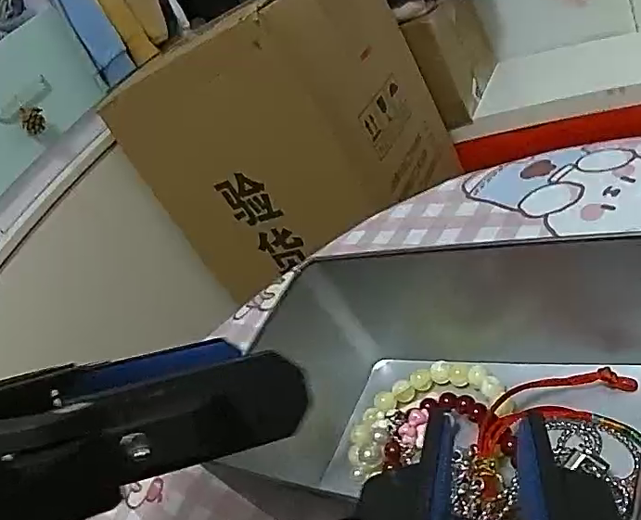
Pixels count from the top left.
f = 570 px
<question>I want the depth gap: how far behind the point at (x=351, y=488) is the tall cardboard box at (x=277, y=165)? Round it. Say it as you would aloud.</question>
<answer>Sixty-six centimetres.</answer>
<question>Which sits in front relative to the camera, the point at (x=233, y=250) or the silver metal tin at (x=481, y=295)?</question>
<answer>The silver metal tin at (x=481, y=295).</answer>
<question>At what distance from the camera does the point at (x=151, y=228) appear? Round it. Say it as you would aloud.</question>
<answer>One hundred seven centimetres.</answer>
